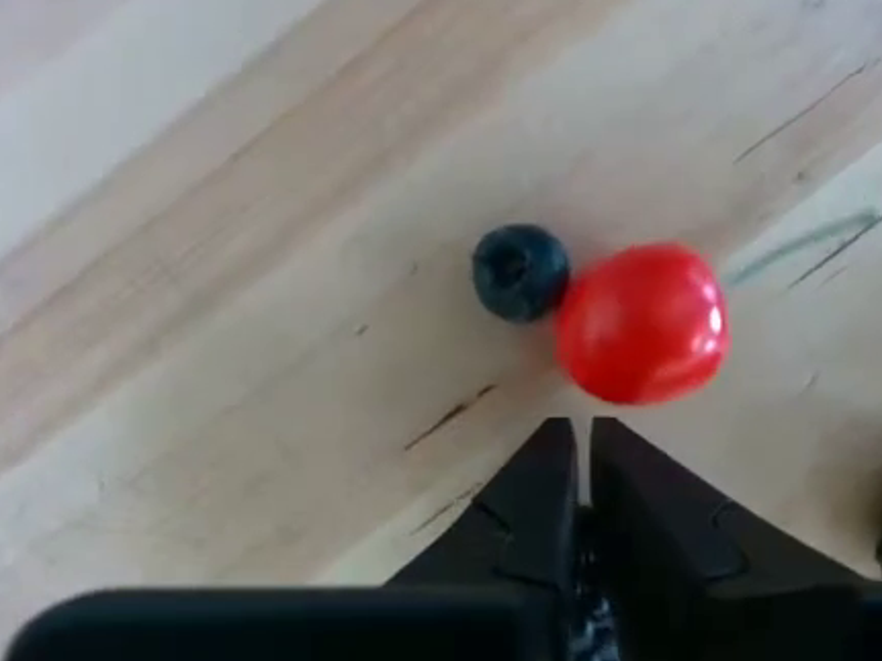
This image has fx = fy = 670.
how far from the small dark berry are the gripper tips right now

About 0.033 metres.

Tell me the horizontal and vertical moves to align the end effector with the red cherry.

Right: 0.005 metres, up: 0.024 metres.

